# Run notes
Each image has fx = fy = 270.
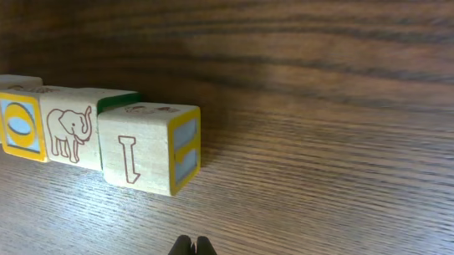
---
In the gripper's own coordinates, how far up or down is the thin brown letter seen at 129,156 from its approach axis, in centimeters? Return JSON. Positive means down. {"down_cm": -3}
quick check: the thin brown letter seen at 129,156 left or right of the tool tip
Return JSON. {"answer": "left"}
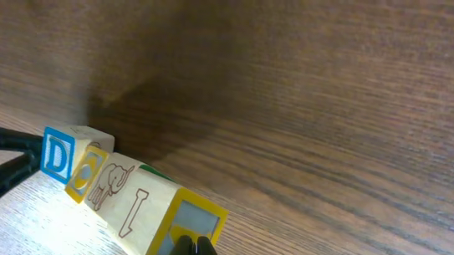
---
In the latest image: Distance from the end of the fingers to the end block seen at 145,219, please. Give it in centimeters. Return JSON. {"answer_cm": 2}
